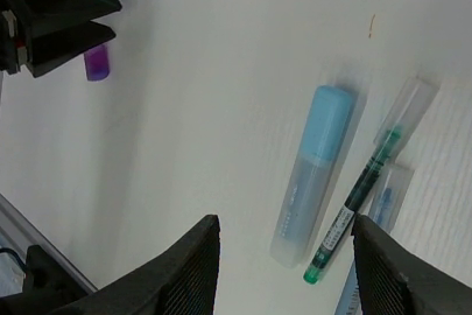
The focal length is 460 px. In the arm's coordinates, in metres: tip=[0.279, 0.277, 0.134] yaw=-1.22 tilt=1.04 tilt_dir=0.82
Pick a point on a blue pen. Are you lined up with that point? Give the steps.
Blue pen: pixel (345, 314)
Where the gripper would land if lowered vertically: (428, 201)
Error right in the picture ~ -0.050 m
Error up in the picture ~ -0.069 m
Picture right, in the arm's axes = (cos(yaw), sin(yaw)) = (cos(-1.22), sin(-1.22)) = (0.344, -0.939)
Picture up, in the arm's axes = (-sin(yaw), cos(yaw)) = (0.939, 0.344)
Move = error right * picture right + error up * picture up = -0.050 * (0.344, -0.939) + (-0.069) * (0.939, 0.344) = (-0.082, 0.023) m
Goal = tip + move = (0.279, 0.277) + (-0.082, 0.023) = (0.197, 0.300) m
Distance to move = sqrt((-0.082)**2 + 0.023**2) = 0.085 m
Lined up (within 0.02 m)? 0.085 >= 0.02, so no
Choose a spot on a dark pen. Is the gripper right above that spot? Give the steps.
Dark pen: pixel (358, 202)
Where the gripper would land if lowered vertically: (428, 201)
Error right in the picture ~ -0.039 m
Error up in the picture ~ -0.002 m
Picture right, in the arm's axes = (cos(yaw), sin(yaw)) = (cos(-1.22), sin(-1.22)) = (0.344, -0.939)
Picture up, in the arm's axes = (-sin(yaw), cos(yaw)) = (0.939, 0.344)
Move = error right * picture right + error up * picture up = -0.039 * (0.344, -0.939) + (-0.002) * (0.939, 0.344) = (-0.015, 0.036) m
Goal = tip + move = (0.279, 0.277) + (-0.015, 0.036) = (0.264, 0.313) m
Distance to move = sqrt((-0.015)**2 + 0.036**2) = 0.039 m
Lined up (within 0.02 m)? 0.039 >= 0.02, so no
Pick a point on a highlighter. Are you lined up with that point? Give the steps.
Highlighter: pixel (316, 174)
Where the gripper would land if lowered vertically: (428, 201)
Error right in the picture ~ -0.064 m
Error up in the picture ~ 0.015 m
Picture right, in the arm's axes = (cos(yaw), sin(yaw)) = (cos(-1.22), sin(-1.22)) = (0.344, -0.939)
Picture up, in the arm's axes = (-sin(yaw), cos(yaw)) = (0.939, 0.344)
Move = error right * picture right + error up * picture up = -0.064 * (0.344, -0.939) + 0.015 * (0.939, 0.344) = (-0.008, 0.065) m
Goal = tip + move = (0.279, 0.277) + (-0.008, 0.065) = (0.271, 0.342) m
Distance to move = sqrt((-0.008)**2 + 0.065**2) = 0.065 m
Lined up (within 0.02 m)? 0.065 >= 0.02, so no
